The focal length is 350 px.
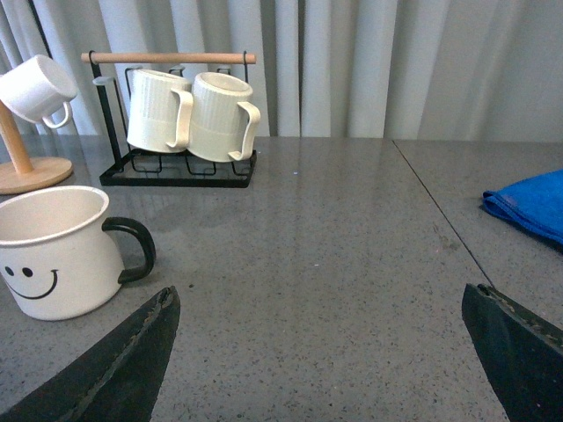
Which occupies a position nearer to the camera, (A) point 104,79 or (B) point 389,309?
(B) point 389,309

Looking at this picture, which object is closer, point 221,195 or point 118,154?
point 221,195

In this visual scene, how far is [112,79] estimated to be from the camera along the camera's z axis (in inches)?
18.53

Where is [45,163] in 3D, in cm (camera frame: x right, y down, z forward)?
(-40.4, -8.9, 59.3)

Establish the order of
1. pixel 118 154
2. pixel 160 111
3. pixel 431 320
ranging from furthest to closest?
pixel 118 154, pixel 160 111, pixel 431 320

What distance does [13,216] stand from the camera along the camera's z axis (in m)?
0.30

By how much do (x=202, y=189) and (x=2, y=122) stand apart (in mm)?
304

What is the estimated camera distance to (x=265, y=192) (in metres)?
0.52

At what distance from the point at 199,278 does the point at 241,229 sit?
0.319ft

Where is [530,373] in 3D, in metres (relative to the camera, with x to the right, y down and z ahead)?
(0.054, 0.035, 0.076)

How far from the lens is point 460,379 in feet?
0.82

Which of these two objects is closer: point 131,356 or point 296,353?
point 131,356

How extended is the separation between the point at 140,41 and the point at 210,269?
532 mm

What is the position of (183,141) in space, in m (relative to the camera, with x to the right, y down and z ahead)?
(-0.133, -0.099, 0.472)

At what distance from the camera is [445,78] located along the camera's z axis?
2.296 feet

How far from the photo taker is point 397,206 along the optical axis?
0.48 m

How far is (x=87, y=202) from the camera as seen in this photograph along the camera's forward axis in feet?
1.07

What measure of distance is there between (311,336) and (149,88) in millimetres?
366

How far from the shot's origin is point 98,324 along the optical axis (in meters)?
0.30

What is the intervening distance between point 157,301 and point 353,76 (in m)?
0.71

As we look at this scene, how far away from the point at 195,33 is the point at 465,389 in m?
0.69

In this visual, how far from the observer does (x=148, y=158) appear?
2.059ft

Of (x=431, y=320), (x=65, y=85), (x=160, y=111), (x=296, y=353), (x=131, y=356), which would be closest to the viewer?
(x=131, y=356)
